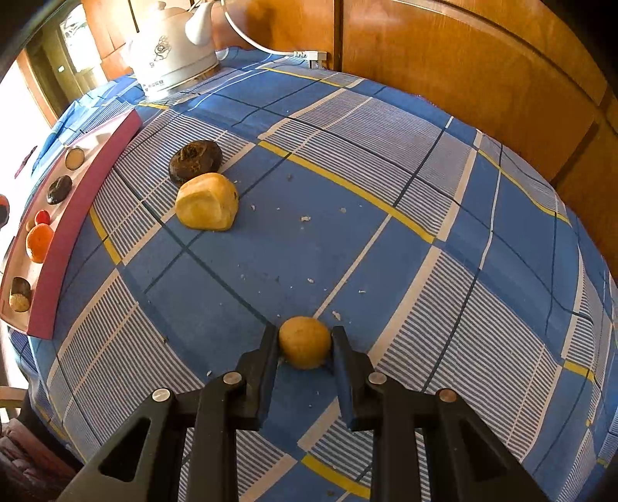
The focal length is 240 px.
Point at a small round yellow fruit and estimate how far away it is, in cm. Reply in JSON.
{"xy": [305, 344], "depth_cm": 10.7}
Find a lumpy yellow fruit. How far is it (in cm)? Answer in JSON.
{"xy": [207, 201], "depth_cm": 13.6}
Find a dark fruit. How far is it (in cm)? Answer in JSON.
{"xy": [195, 160], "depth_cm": 15.1}
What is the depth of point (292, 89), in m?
0.230
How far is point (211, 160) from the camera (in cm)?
15.7
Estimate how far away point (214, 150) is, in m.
0.158
